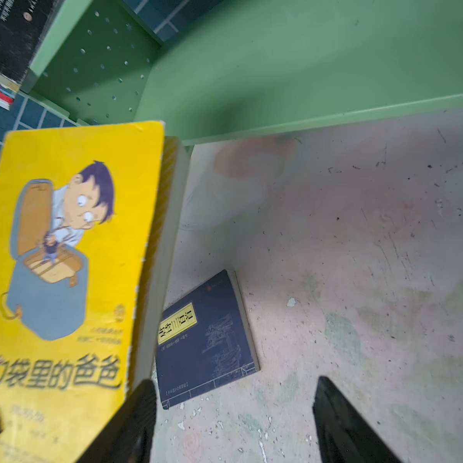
| L/R of the yellow title label at x=181, y=320 w.r.t. gripper | Left. |
| the navy book at x=206, y=354 horizontal side vs hand | Left. |
| TCP lateral offset to the yellow book at x=65, y=285 | 10.2 centimetres left. |
| depth to the navy book at x=206, y=354 | 36.5 centimetres. |
| the yellow book at x=65, y=285 distance from lens | 16.5 centimetres. |
| remaining stroke from fingertips to the yellow title label at x=181, y=320 | 25.2 centimetres. |
